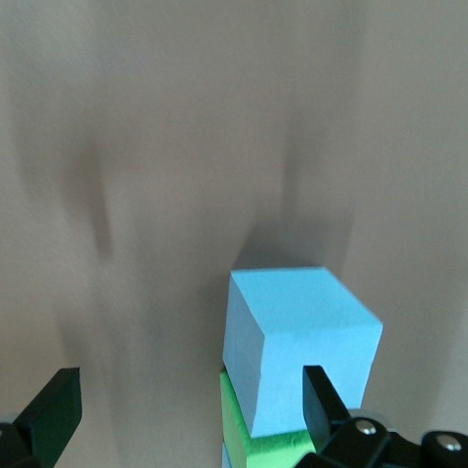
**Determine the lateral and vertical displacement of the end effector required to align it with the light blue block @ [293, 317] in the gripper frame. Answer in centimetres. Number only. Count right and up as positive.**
[+4.5, +2.3]

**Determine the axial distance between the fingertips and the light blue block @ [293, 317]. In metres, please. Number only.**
0.006

